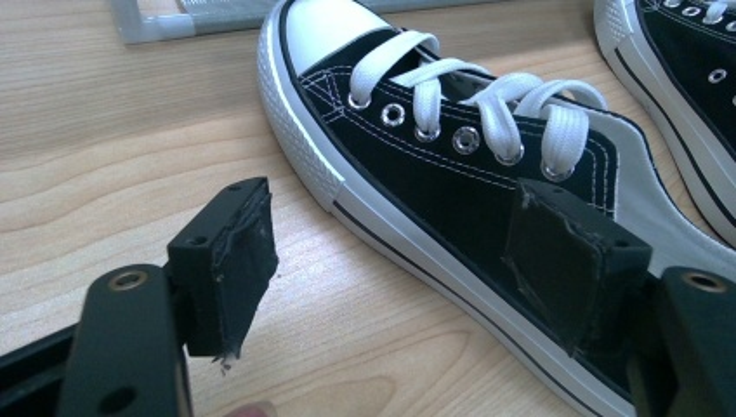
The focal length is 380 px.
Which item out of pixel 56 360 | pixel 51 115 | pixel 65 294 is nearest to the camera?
pixel 56 360

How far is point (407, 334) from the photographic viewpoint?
0.156 m

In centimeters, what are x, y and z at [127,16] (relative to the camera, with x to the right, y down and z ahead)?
(-11.7, -9.3, 18.1)

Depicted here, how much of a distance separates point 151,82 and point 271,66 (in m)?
0.067

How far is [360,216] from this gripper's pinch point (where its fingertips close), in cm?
5.1

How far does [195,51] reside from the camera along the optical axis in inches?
7.93

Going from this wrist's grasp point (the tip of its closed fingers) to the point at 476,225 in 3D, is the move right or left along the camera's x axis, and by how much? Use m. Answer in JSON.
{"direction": "right", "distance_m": 0.036}

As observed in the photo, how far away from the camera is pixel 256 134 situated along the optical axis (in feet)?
0.608

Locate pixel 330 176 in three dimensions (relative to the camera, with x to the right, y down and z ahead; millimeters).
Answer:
(-15, -13, 155)

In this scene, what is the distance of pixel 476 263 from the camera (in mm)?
143

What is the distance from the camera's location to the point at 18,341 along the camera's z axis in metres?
0.123

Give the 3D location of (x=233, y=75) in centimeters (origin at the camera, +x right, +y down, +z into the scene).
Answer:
(-7.2, -7.1, 20.0)

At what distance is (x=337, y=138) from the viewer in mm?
155

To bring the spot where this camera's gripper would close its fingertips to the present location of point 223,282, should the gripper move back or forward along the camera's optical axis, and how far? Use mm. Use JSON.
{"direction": "back", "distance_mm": 34}

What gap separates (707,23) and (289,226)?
0.306 metres

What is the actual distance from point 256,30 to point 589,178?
19.3 cm

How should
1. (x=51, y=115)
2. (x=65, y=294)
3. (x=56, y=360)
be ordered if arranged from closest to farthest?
(x=56, y=360) → (x=65, y=294) → (x=51, y=115)

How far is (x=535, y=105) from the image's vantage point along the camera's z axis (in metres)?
0.143

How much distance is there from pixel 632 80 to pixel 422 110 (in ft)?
0.774

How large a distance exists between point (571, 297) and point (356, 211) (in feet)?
0.309

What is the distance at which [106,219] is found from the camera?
0.487 ft

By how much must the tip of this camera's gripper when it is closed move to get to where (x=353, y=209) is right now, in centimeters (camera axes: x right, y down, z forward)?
(-1.1, 0.5, 5.0)

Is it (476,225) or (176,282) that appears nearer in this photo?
(176,282)

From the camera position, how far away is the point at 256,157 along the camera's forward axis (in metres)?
0.179

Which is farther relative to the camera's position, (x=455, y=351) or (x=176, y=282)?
(x=455, y=351)

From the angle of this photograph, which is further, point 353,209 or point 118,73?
point 118,73

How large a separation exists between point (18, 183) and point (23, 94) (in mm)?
47
